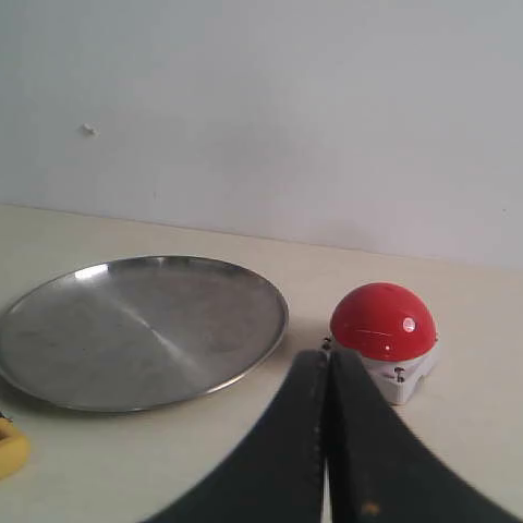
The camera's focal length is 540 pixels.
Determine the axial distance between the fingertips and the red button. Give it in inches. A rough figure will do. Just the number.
11
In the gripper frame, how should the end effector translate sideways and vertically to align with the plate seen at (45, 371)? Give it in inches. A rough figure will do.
left 9, down 7
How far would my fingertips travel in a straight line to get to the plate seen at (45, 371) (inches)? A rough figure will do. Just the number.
16
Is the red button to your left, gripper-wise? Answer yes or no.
no
